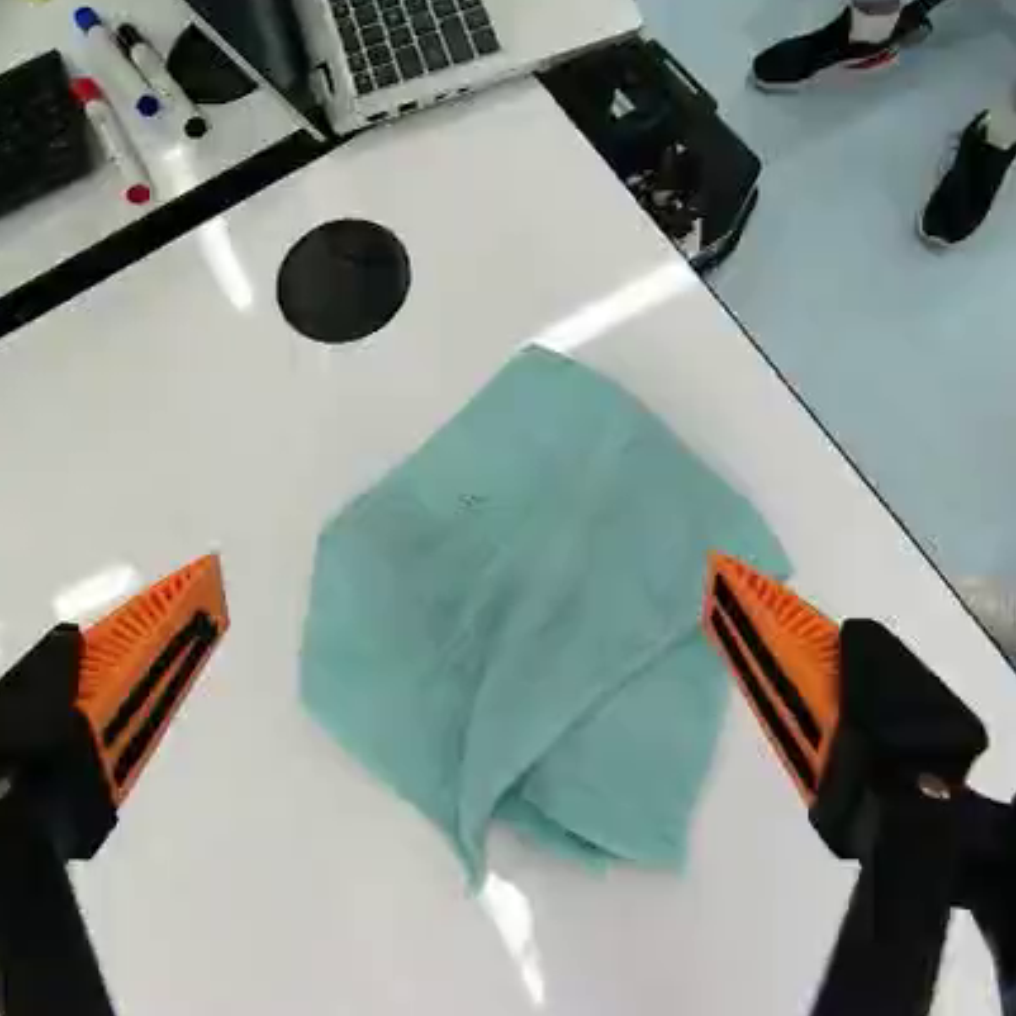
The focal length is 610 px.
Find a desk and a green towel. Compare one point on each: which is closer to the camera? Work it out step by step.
Desk: at (79, 543), depth ≈ 37.0 cm
Green towel: at (523, 639), depth ≈ 28.3 cm
Compare the depths: 28.3 < 37.0
Answer: green towel
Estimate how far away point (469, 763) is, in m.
0.28
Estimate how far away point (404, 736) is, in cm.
30.4
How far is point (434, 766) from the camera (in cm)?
30.0
